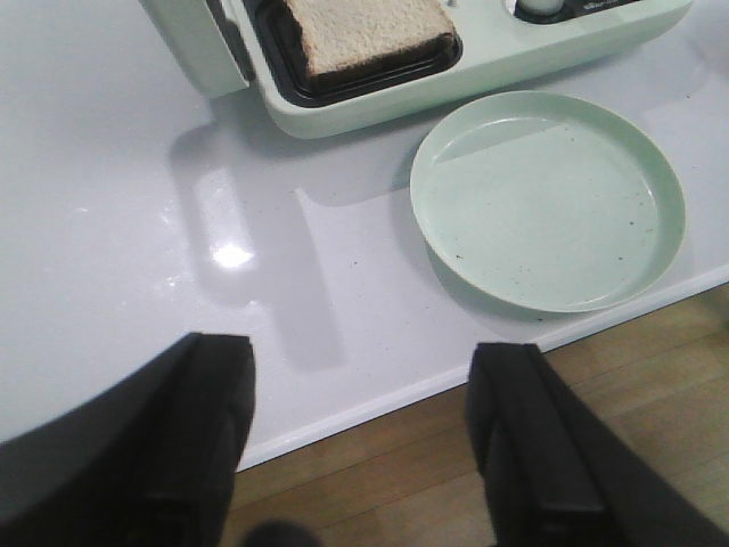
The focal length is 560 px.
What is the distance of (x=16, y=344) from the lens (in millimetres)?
366

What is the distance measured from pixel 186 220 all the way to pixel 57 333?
112 millimetres

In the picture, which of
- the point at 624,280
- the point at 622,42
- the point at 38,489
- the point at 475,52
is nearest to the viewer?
the point at 38,489

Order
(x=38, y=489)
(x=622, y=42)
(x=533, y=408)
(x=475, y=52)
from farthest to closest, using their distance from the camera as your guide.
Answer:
1. (x=622, y=42)
2. (x=475, y=52)
3. (x=533, y=408)
4. (x=38, y=489)

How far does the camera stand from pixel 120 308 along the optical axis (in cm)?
37.7

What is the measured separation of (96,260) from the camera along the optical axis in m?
0.396

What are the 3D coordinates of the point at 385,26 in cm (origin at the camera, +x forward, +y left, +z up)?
(39.1, -1.4, 15.4)

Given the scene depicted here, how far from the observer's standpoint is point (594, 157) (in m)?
0.421

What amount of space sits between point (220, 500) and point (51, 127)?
458 mm

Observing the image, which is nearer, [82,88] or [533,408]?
[533,408]

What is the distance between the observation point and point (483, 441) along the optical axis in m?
0.103

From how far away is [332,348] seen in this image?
0.358 metres

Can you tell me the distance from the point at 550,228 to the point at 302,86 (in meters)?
0.200

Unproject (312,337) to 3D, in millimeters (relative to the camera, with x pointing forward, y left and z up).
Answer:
(362, 34, -58)

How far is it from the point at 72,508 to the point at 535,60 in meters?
0.422

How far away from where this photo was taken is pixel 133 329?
36.9cm

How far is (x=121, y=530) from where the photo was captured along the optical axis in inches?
3.02

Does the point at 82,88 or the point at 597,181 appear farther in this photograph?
the point at 82,88

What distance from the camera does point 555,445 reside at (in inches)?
3.26

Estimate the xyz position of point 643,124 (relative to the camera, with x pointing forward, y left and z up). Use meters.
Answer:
(0.440, -0.217, 0.097)

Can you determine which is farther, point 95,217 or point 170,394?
point 95,217

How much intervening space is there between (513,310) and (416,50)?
18.9 cm
